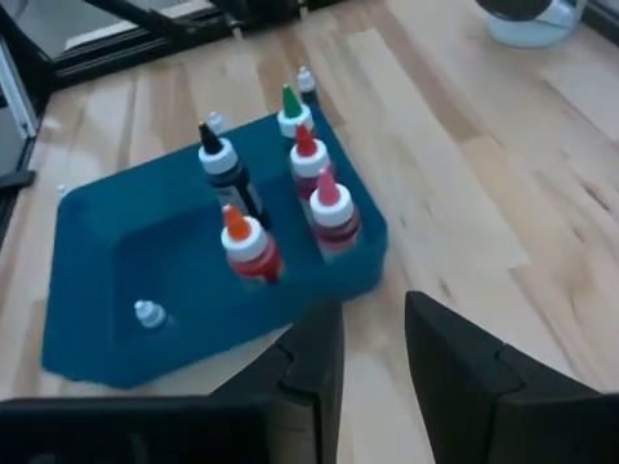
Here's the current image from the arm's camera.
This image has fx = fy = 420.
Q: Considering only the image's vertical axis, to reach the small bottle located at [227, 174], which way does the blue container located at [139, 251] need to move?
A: up
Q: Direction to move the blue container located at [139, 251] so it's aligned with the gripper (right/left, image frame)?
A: right
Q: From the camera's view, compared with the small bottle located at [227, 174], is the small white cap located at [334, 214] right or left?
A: right
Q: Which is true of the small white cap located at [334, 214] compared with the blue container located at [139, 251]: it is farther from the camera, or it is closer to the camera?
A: closer
